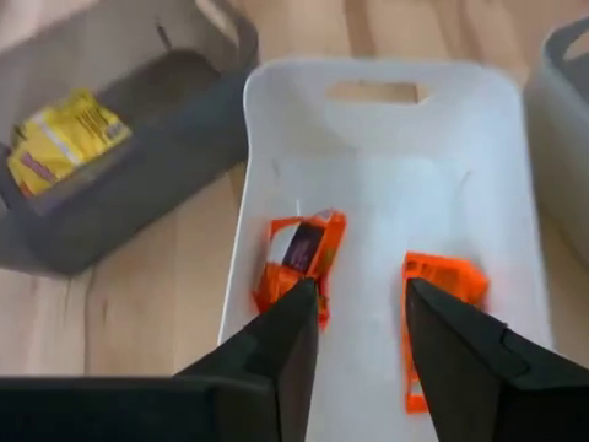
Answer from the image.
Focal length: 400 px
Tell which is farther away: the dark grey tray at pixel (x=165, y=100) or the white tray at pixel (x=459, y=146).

Looks like the dark grey tray.

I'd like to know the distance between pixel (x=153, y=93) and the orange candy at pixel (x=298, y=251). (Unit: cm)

Somewhere around 18.2 centimetres.

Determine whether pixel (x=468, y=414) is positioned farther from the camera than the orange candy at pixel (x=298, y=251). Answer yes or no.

No

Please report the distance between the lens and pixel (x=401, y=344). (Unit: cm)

Looks like 21.9 centimetres.

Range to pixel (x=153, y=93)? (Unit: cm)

It's about 31.2 centimetres away.

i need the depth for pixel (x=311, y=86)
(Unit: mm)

I'd estimate 221 millimetres.

